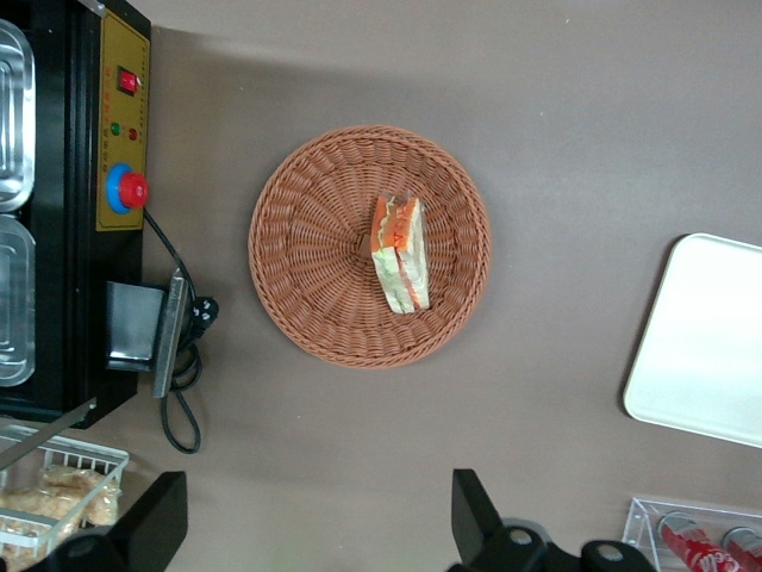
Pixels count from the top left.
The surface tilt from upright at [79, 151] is 59 degrees.
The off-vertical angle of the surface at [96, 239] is 0 degrees.
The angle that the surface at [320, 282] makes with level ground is 3 degrees.
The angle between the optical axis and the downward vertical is 8 degrees.
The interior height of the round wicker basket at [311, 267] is 42 mm.
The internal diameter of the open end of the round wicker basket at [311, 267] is 275 mm.
